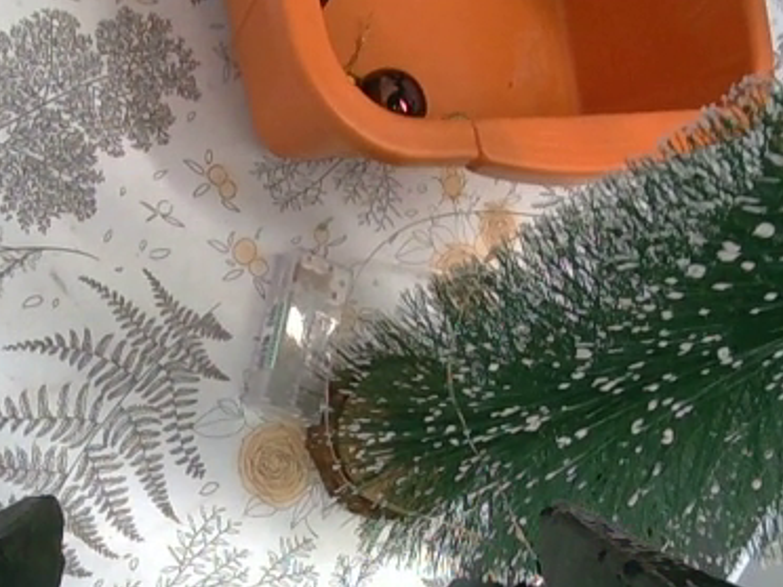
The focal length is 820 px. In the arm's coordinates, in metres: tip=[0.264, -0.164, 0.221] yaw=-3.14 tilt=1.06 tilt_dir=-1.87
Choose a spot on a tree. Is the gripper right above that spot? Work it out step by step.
Tree: at (640, 322)
Where the gripper would land: (56, 511)
Offset right in the picture ≈ 0.076 m
Offset up in the picture ≈ 0.042 m
Picture right, in the arm's axes = (cos(yaw), sin(yaw)) = (cos(-3.14), sin(-3.14)) = (-1.000, -0.002)
Picture up, in the arm's axes = (-sin(yaw), cos(yaw)) = (0.002, -1.000)
Move = offset right × picture right + offset up × picture up = 0.076 × (-1.000, -0.002) + 0.042 × (0.002, -1.000) = (-0.076, -0.042) m
New position = tip + move = (0.264, -0.164) + (-0.076, -0.042) = (0.188, -0.206) m
Distance to move = √((-0.076)² + (-0.042)²) = 0.087 m
Lined up (within 0.02 m)? 0.087 ≥ 0.02, so no
